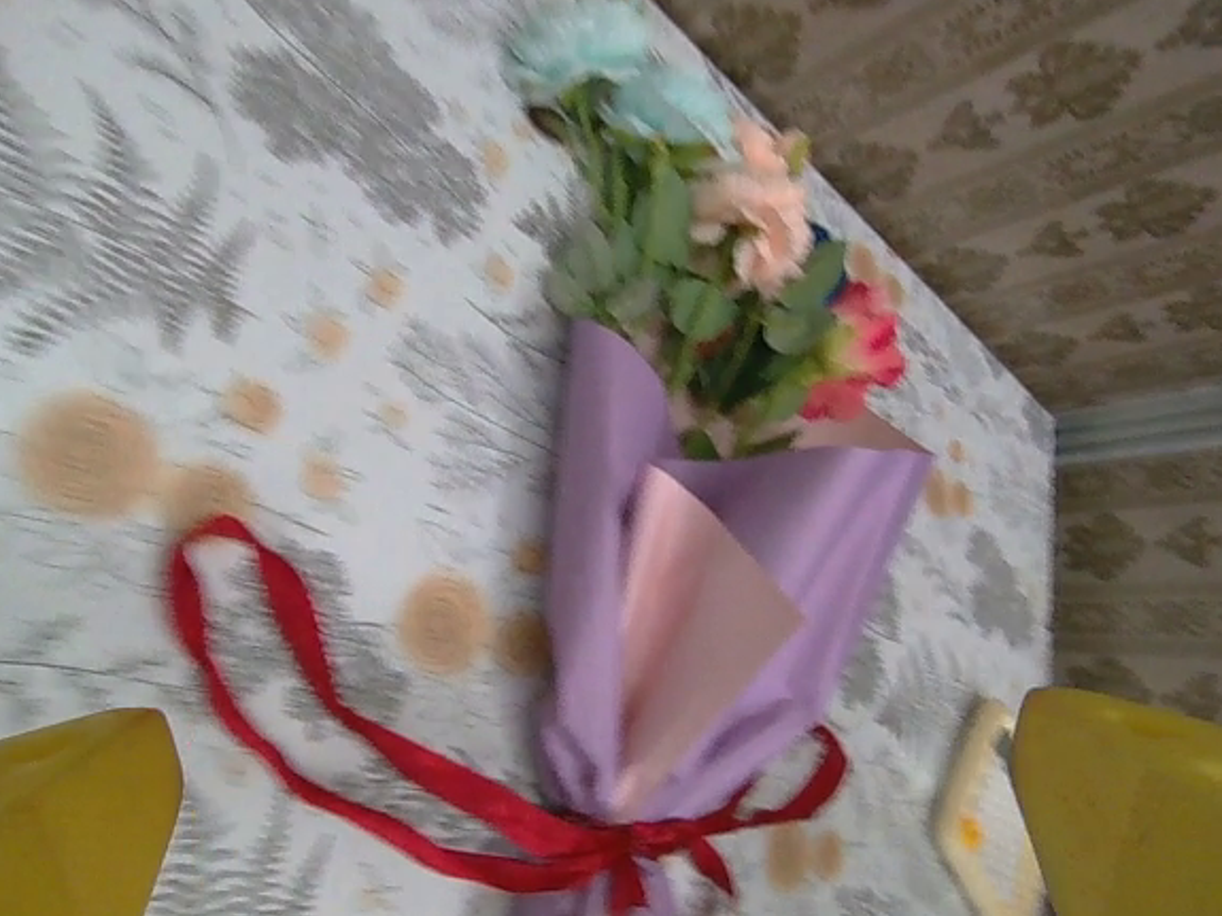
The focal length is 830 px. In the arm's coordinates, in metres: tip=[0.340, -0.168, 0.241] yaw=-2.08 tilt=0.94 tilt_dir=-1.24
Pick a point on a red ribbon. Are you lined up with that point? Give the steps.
Red ribbon: pixel (417, 776)
Spot straight below the gripper: (95, 655)
Error right in the picture ≈ 0.104 m
Error up in the picture ≈ -0.047 m
Picture right, in the arm's axes = (cos(yaw), sin(yaw)) = (cos(-2.08), sin(-2.08)) = (-0.487, -0.873)
Picture up, in the arm's axes = (-sin(yaw), cos(yaw)) = (0.873, -0.487)
Move = error right × picture right + error up × picture up = 0.104 × (-0.487, -0.873) + (-0.047) × (0.873, -0.487) = (-0.092, -0.068) m
New position = tip + move = (0.340, -0.168) + (-0.092, -0.068) = (0.248, -0.236) m
Distance to move = √((-0.092)² + (-0.068)²) = 0.114 m
Lined up (within 0.02 m)? 0.114 ≥ 0.02, so no
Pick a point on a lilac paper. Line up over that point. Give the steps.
Lilac paper: pixel (832, 532)
Spot straight below the gripper: (95, 655)
Error right in the picture ≈ 0.239 m
Error up in the picture ≈ 0.042 m
Picture right, in the arm's axes = (cos(yaw), sin(yaw)) = (cos(-2.08), sin(-2.08)) = (-0.487, -0.873)
Picture up, in the arm's axes = (-sin(yaw), cos(yaw)) = (0.873, -0.487)
Move = error right × picture right + error up × picture up = 0.239 × (-0.487, -0.873) + 0.042 × (0.873, -0.487) = (-0.080, -0.229) m
New position = tip + move = (0.340, -0.168) + (-0.080, -0.229) = (0.260, -0.397) m
Distance to move = √((-0.080)² + (-0.229)²) = 0.243 m
Lined up before moving (within 0.02 m)? 0.243 ≥ 0.02, so no
